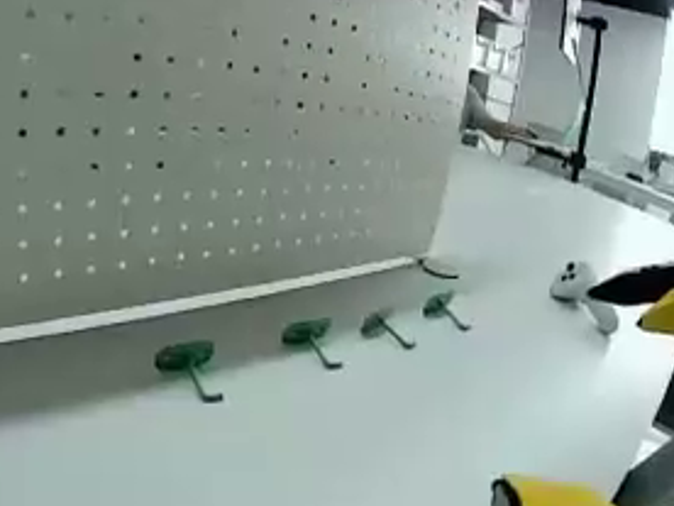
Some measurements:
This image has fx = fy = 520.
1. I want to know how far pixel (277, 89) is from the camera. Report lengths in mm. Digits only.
410
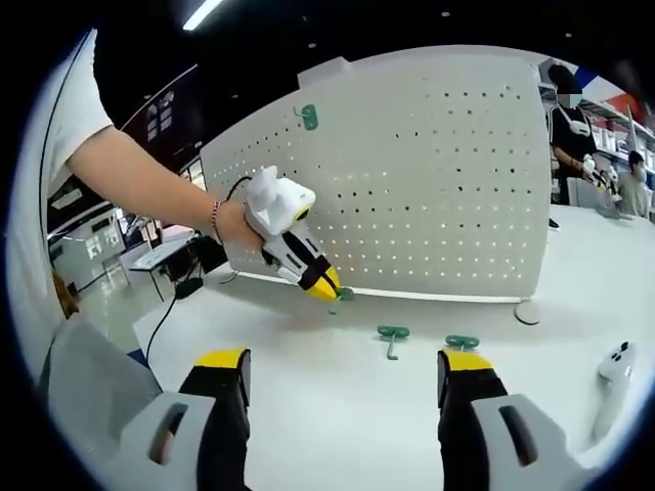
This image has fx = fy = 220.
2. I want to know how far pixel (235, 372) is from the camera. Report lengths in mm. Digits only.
79
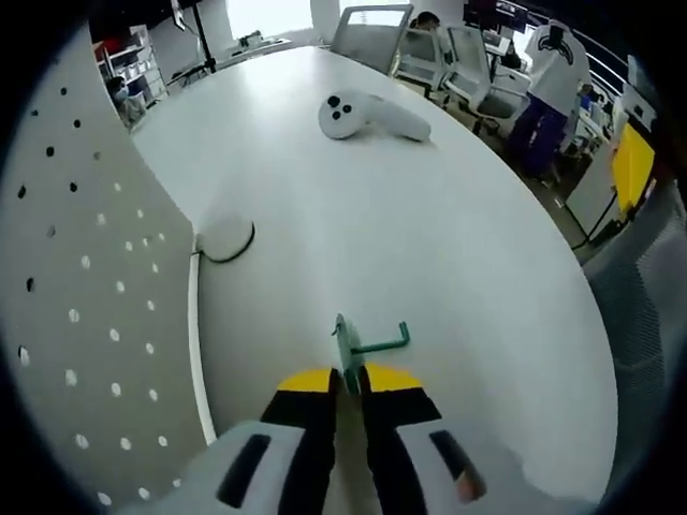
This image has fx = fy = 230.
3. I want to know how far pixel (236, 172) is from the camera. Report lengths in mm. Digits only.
222
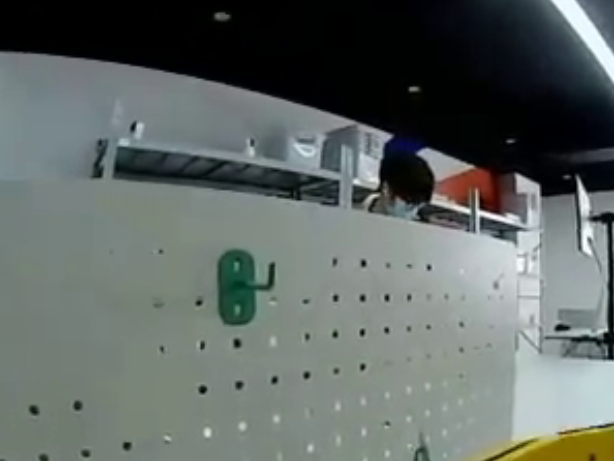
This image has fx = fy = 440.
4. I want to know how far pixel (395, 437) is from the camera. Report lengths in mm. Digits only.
326
